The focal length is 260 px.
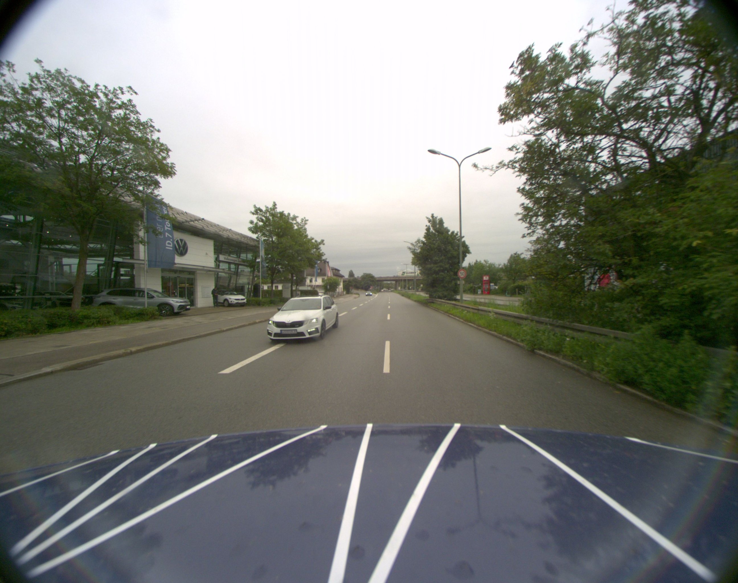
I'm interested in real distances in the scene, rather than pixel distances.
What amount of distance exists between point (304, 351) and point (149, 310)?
11.7 meters

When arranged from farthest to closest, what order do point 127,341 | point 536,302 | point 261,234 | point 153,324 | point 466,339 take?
point 261,234
point 153,324
point 127,341
point 466,339
point 536,302

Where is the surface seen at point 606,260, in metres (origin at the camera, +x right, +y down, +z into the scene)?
(3.43, -0.50, 3.76)

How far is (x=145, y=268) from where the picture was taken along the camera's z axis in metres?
13.8

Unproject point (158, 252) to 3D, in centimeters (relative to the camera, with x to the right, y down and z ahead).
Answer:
(-1171, -231, 1432)

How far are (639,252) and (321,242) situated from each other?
108 feet

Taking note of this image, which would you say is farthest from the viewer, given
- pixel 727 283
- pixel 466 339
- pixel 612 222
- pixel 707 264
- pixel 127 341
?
pixel 127 341

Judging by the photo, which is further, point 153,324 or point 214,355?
point 153,324

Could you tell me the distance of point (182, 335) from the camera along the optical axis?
10485mm

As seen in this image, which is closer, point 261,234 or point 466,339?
point 466,339

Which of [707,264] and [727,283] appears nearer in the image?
[727,283]

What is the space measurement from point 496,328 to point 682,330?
5.10 metres

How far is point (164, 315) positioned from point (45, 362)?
9811 millimetres

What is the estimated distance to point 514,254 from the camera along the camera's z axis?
152ft

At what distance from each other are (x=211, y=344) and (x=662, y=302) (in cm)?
1134

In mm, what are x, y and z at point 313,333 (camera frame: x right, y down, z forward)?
(-1753, 1193, 7959)

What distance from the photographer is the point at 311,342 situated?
28.8 ft

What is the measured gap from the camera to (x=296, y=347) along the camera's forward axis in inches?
318

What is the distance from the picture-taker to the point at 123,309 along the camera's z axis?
13.9 metres

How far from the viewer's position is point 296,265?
28844mm

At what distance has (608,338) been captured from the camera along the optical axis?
191 inches

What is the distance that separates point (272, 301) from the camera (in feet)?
93.4

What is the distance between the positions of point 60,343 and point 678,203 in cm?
1639
